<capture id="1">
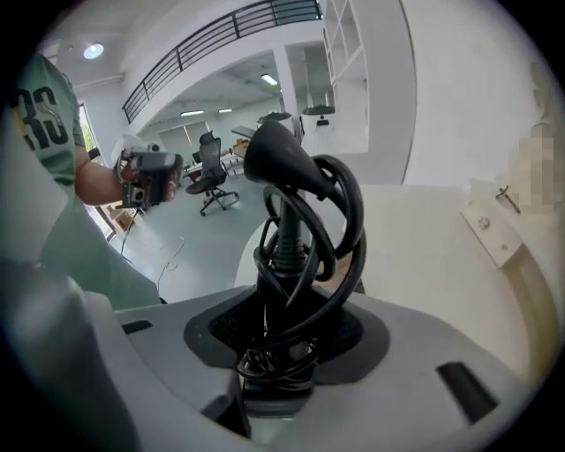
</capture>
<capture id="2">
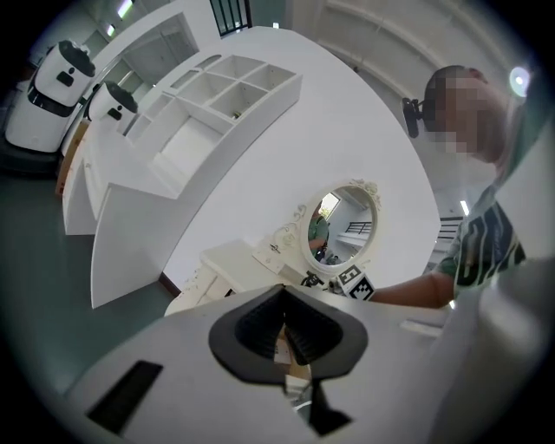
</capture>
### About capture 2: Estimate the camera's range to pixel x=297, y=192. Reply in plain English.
0.82 m or so.

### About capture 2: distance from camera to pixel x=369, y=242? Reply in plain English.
That's 0.80 m.

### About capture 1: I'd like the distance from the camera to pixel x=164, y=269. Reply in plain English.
The camera is 1.15 m from pixel x=164, y=269.

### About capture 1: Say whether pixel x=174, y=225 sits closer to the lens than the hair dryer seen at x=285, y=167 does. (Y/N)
N

